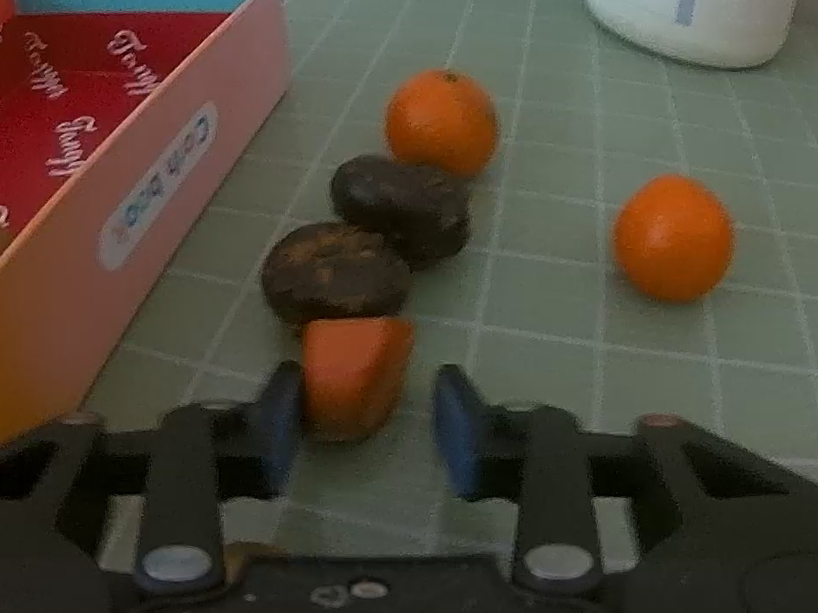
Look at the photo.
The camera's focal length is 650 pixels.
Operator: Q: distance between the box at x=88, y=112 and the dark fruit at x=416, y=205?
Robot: Roughly 18.9 centimetres in a straight line.
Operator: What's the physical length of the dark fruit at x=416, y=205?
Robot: Around 4.3 centimetres, longest side.
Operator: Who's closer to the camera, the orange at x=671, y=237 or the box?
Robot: That would be the orange.
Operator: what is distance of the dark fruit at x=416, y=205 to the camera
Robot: 18.7 centimetres.
